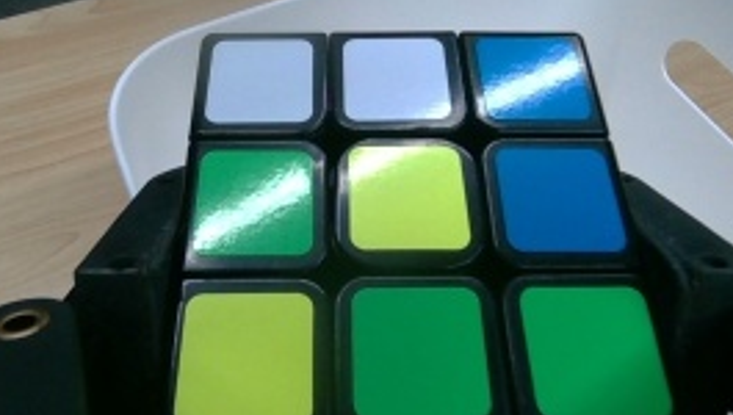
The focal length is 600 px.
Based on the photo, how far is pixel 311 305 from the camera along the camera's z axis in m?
0.074

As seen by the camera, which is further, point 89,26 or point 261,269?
point 89,26

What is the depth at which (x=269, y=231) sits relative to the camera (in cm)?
7.9

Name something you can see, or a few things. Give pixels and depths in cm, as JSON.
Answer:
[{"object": "cube", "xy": [413, 242], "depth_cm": 7.9}]

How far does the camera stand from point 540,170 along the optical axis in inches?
3.34

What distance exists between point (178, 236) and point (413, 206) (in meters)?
0.031

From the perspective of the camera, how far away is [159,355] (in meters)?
0.071

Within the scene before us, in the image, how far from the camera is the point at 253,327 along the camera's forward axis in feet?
0.238

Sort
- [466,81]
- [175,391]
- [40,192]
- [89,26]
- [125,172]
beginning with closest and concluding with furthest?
1. [175,391]
2. [466,81]
3. [125,172]
4. [40,192]
5. [89,26]

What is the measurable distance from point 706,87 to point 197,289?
1.477 ft

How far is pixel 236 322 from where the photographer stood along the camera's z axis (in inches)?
2.85

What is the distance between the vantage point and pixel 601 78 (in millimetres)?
326

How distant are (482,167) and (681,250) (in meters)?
0.026

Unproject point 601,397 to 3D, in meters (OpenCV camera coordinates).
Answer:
(0.027, 0.021, 0.071)

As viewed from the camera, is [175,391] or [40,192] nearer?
[175,391]

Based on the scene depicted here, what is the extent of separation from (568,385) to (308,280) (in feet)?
0.107

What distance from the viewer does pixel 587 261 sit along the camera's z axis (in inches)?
3.11

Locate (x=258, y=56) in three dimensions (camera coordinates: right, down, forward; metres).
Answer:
(-0.017, -0.023, 0.091)
